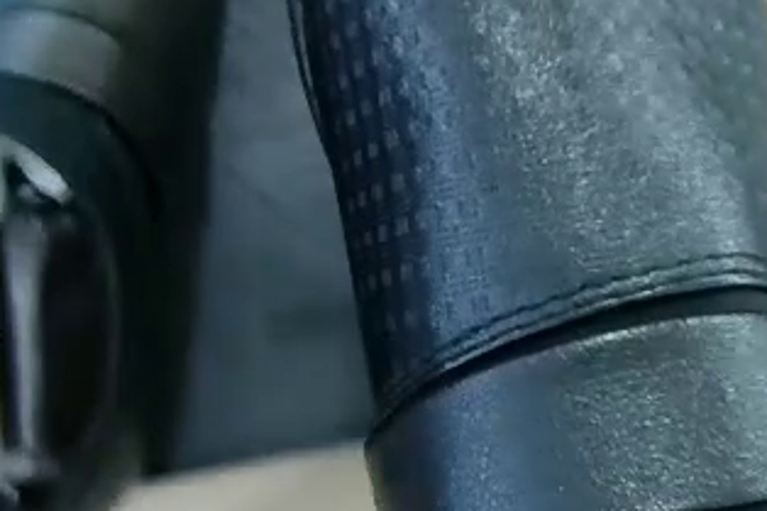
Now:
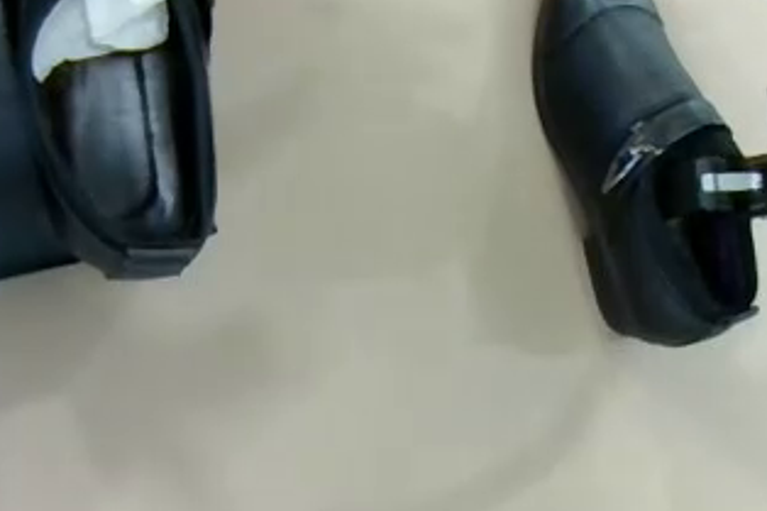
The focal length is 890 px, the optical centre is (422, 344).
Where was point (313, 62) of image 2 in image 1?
hidden
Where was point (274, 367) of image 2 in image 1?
out of view
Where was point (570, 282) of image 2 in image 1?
out of view
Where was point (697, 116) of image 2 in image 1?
out of view
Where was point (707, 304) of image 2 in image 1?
out of view
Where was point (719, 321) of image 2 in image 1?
out of view
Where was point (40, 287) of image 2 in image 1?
[349, 457]
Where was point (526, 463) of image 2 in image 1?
out of view
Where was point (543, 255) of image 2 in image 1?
out of view
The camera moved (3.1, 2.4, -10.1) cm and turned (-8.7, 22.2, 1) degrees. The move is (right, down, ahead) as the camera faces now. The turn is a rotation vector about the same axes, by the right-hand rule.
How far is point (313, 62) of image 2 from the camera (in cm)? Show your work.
Match in image 1: hidden, so can't triangulate
Depth by eye ≈ 48.3 cm
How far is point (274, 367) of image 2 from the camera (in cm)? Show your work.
Match in image 1: out of view, so can't triangulate
Depth by eye ≈ 48.4 cm
